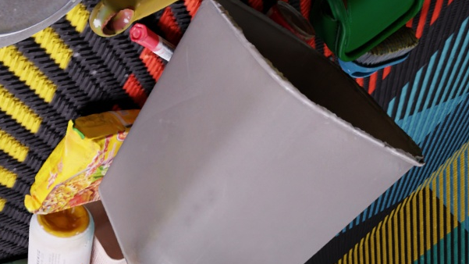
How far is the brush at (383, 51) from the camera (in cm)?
97.2
